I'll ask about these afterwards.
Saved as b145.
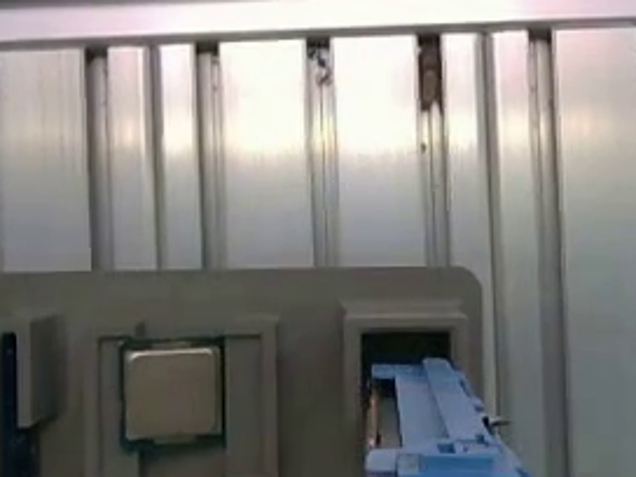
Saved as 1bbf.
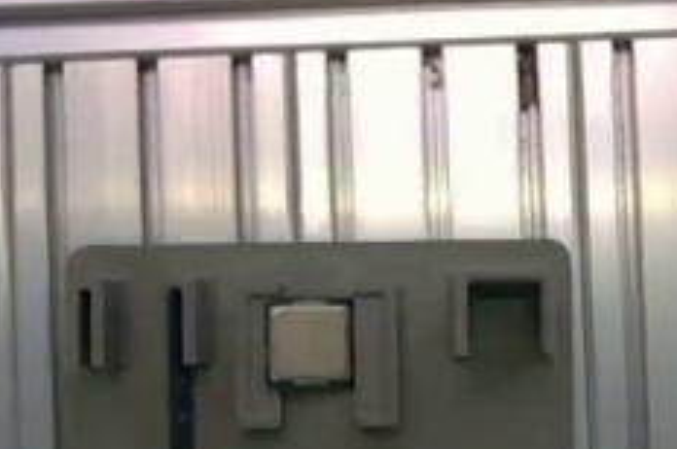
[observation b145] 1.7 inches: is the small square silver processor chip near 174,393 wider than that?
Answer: No.
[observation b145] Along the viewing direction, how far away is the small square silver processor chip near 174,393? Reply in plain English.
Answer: Approximately 12.4 inches.
